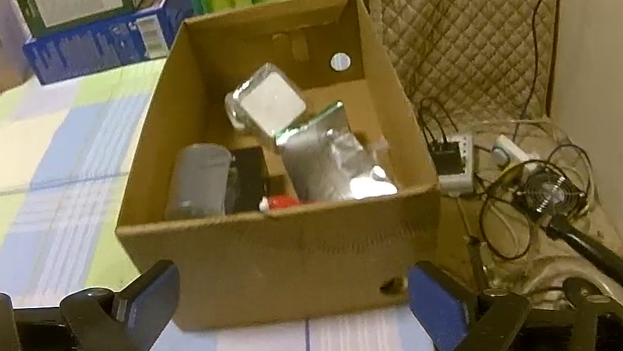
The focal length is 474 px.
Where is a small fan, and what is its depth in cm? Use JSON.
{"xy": [548, 193], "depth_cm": 77.7}
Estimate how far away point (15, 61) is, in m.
0.785
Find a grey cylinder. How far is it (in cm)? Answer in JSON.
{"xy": [201, 181], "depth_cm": 40.8}
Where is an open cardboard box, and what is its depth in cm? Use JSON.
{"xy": [283, 257], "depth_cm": 31.4}
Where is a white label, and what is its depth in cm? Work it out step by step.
Position in the image: (268, 102)
Edges: (258, 84), (288, 124)
Apparent size = √((288 - 258)² + (124 - 84)²) = 50 px
Actual size ≈ 5.7 cm
Depth = focal length × actual size / apparent size = 474 × 5.7 / 50 = 54.0 cm
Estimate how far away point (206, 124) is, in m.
0.586
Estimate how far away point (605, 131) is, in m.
0.758
